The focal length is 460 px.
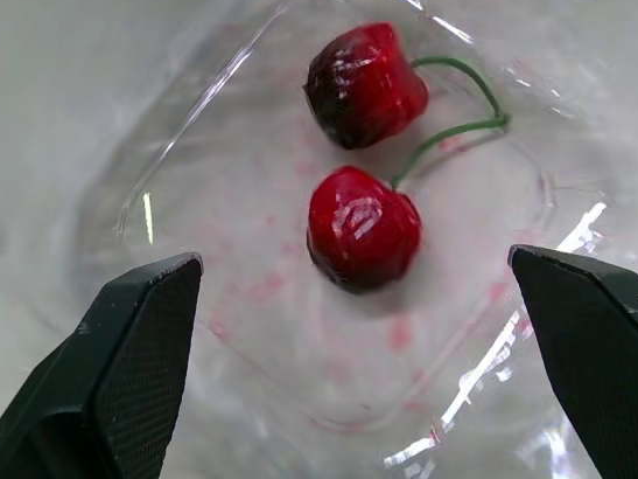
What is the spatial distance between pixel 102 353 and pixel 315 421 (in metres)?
0.089

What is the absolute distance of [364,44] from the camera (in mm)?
111

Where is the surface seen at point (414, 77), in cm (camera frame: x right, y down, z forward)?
(2.5, -4.2, 11.6)

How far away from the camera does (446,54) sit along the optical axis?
0.135 m

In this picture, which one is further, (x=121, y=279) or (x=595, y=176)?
(x=595, y=176)

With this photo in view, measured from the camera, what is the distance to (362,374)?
0.137 m

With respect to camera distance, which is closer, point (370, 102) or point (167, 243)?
point (370, 102)

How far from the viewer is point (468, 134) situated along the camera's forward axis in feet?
0.445

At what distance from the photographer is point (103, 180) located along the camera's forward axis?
0.135 meters

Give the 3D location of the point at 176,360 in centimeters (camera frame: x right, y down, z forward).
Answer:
(-2.6, 2.2, 8.5)

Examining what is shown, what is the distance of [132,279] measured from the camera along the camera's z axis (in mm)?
77

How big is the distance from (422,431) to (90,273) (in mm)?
109

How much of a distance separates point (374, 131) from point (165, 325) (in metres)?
0.070

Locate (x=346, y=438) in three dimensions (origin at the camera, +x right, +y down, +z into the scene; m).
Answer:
(0.008, 0.059, 0.136)

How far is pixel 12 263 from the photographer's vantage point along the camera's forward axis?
0.134 m

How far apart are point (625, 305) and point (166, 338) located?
0.074 meters

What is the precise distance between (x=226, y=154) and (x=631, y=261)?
0.122m

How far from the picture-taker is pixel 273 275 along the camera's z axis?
137 millimetres

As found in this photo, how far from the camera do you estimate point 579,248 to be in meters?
0.132

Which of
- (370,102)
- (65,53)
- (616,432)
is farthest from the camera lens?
(65,53)

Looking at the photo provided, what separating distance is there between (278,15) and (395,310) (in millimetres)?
95

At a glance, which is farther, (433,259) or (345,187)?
(433,259)

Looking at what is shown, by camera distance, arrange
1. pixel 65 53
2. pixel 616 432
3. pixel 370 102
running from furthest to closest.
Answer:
1. pixel 65 53
2. pixel 370 102
3. pixel 616 432
